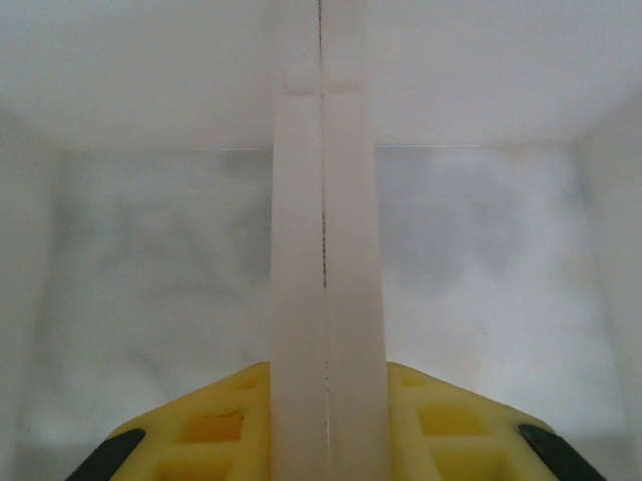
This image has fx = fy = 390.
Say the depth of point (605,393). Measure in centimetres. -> approximately 14.1 centimetres
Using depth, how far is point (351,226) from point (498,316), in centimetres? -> approximately 9.7 centimetres
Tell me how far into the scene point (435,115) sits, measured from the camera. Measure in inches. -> approximately 5.8 inches
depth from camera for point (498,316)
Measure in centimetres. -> approximately 14.8 centimetres
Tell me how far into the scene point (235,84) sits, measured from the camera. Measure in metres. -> approximately 0.126 metres
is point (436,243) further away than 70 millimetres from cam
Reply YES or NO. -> YES
